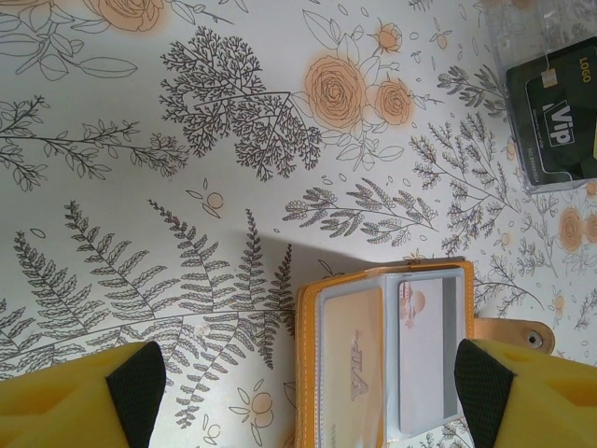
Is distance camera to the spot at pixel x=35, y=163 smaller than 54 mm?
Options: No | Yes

No

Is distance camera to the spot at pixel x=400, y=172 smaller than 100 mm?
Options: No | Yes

No

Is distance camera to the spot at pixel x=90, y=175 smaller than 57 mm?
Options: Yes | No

No

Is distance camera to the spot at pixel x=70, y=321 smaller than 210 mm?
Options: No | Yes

Yes

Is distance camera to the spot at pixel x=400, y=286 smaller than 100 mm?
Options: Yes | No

No

